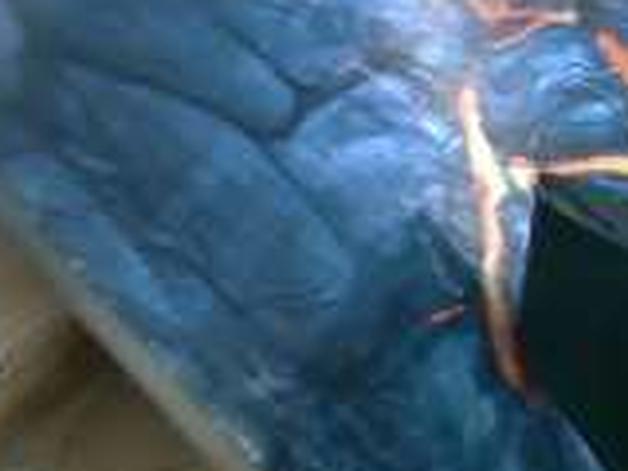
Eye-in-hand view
Between pixel <296, 119> and pixel <151, 449>, the one that lies farther from the camera is pixel <151, 449>.
Seen from the camera, pixel <520, 9> lies at a depth of 108 mm.
Along the camera's viewing axis, pixel <398, 56> is 99 mm out.
Pixel <151, 178> sits 82 mm from the camera.
Measured in 3D, the distance from pixel <151, 178> to pixel <33, 17> is 20 mm.
The estimated depth of pixel <174, 370> from the camera is 88 mm.
In camera coordinates, pixel <33, 17> has a depth of 79 mm.
The actual distance between pixel <520, 9> and pixel <151, 449> is close to 79 mm.
